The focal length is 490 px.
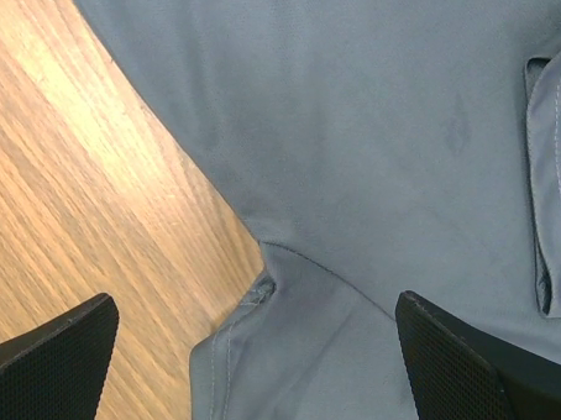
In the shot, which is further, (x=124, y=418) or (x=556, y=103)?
(x=124, y=418)

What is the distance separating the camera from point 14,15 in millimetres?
234

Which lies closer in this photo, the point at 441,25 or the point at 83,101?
the point at 441,25

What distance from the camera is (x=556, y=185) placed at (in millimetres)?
211

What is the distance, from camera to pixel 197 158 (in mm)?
228

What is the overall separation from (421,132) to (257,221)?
0.083 m

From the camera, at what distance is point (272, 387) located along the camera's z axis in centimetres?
22.7

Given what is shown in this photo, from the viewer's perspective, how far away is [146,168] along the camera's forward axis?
0.232 metres

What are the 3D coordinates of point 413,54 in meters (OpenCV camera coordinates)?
(0.057, -0.067, 0.214)

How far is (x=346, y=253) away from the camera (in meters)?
0.222

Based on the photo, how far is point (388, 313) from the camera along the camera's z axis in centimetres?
22.2

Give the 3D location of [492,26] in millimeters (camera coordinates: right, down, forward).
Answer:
(90, -78, 210)

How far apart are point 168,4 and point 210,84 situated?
4.1 cm

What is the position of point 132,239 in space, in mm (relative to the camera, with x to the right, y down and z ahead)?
(-72, 14, 235)

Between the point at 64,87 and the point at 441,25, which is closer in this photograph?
the point at 441,25

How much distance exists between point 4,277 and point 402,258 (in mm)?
199

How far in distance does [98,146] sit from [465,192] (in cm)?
17.2

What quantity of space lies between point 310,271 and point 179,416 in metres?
0.102

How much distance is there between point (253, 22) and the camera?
0.220 meters

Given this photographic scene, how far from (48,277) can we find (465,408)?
0.700 feet

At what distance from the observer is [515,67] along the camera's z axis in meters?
0.211
